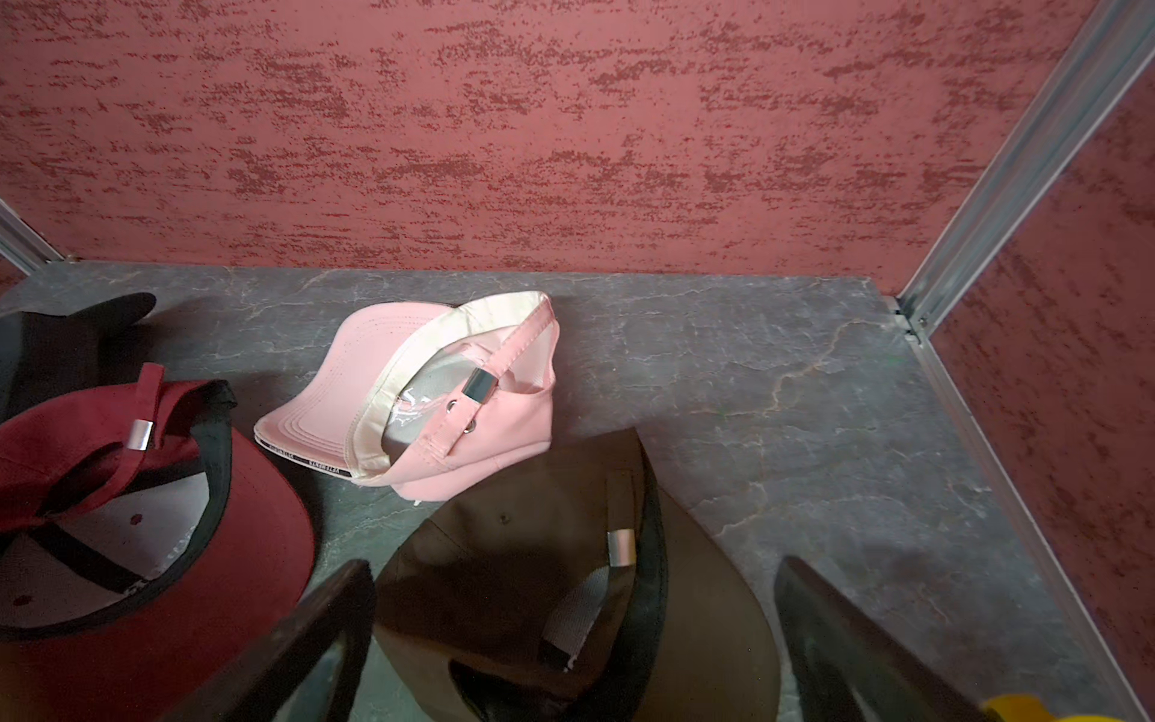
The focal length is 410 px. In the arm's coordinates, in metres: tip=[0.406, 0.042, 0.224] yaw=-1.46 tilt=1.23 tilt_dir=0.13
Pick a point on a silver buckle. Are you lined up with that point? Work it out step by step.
Silver buckle: at (142, 427)
Where the gripper would land if it went straight down: (592, 693)
Error right in the picture ≈ -0.335 m
Error up in the picture ≈ 0.143 m
Picture right, in the arm's axes = (cos(yaw), sin(yaw)) = (cos(-1.46), sin(-1.46)) = (0.111, -0.994)
Picture up, in the arm's axes = (-sin(yaw), cos(yaw)) = (0.994, 0.111)
Move = error right × picture right + error up × picture up = -0.335 × (0.111, -0.994) + 0.143 × (0.994, 0.111) = (0.105, 0.349) m
New position = tip + move = (0.406, 0.042) + (0.105, 0.349) = (0.511, 0.391) m
Distance to move = √(0.105² + 0.349²) = 0.364 m
Lined up (within 0.02 m)? 0.364 ≥ 0.02, so no
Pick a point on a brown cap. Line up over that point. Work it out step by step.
Brown cap: at (563, 603)
Where the gripper would land if it went straight down: (592, 693)
Error right in the picture ≈ -0.019 m
Error up in the picture ≈ 0.047 m
Picture right, in the arm's axes = (cos(yaw), sin(yaw)) = (cos(-1.46), sin(-1.46)) = (0.111, -0.994)
Picture up, in the arm's axes = (-sin(yaw), cos(yaw)) = (0.994, 0.111)
Move = error right × picture right + error up × picture up = -0.019 × (0.111, -0.994) + 0.047 × (0.994, 0.111) = (0.045, 0.024) m
New position = tip + move = (0.406, 0.042) + (0.045, 0.024) = (0.451, 0.066) m
Distance to move = √(0.045² + 0.024²) = 0.051 m
Lined up to begin with (within 0.02 m)? 0.051 ≥ 0.02, so no
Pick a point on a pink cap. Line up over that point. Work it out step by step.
Pink cap: at (423, 379)
Where the gripper would land if it went straight down: (592, 693)
Error right in the picture ≈ -0.161 m
Error up in the picture ≈ 0.232 m
Picture right, in the arm's axes = (cos(yaw), sin(yaw)) = (cos(-1.46), sin(-1.46)) = (0.111, -0.994)
Picture up, in the arm's axes = (-sin(yaw), cos(yaw)) = (0.994, 0.111)
Move = error right × picture right + error up × picture up = -0.161 × (0.111, -0.994) + 0.232 × (0.994, 0.111) = (0.213, 0.186) m
New position = tip + move = (0.406, 0.042) + (0.213, 0.186) = (0.619, 0.228) m
Distance to move = √(0.213² + 0.186²) = 0.283 m
Lined up to begin with (within 0.02 m)? 0.283 ≥ 0.02, so no
